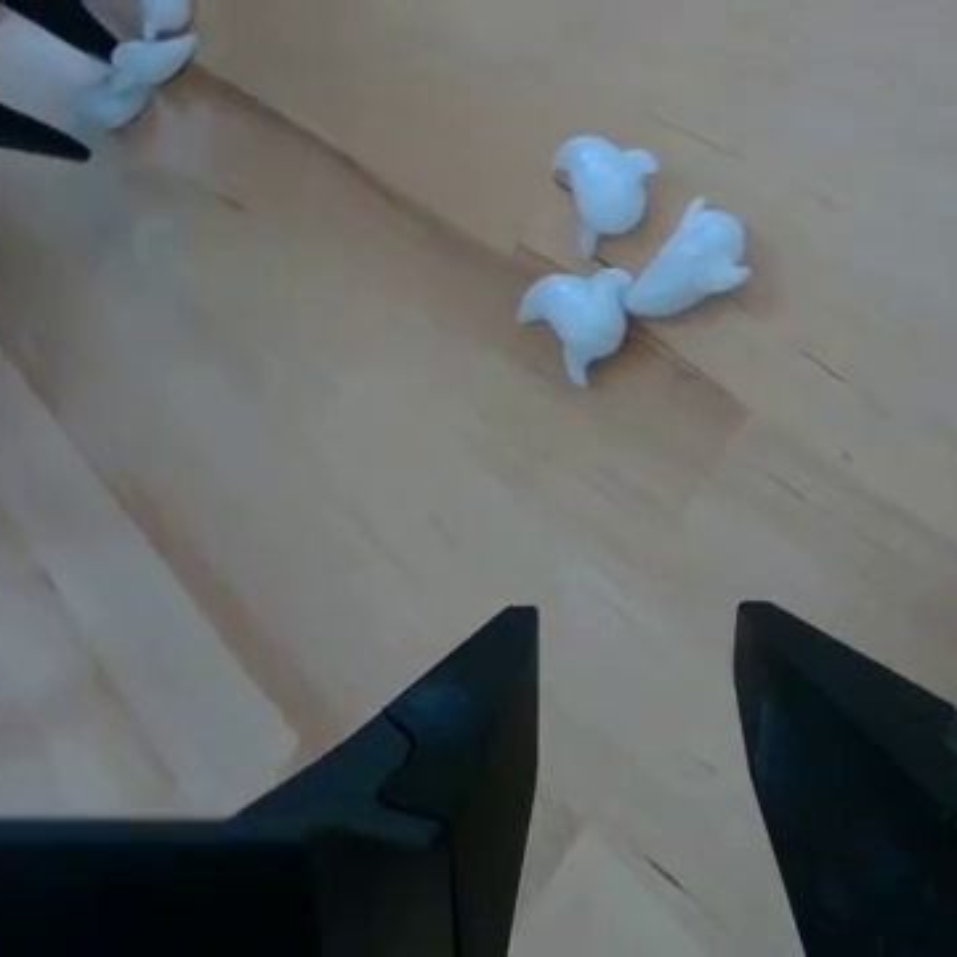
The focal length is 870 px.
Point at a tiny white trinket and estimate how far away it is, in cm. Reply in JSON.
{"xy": [695, 269], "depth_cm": 16.8}
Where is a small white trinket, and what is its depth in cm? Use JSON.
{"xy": [575, 304], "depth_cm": 18.3}
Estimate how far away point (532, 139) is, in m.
0.20
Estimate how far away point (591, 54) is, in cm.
19.8
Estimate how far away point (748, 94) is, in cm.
17.6
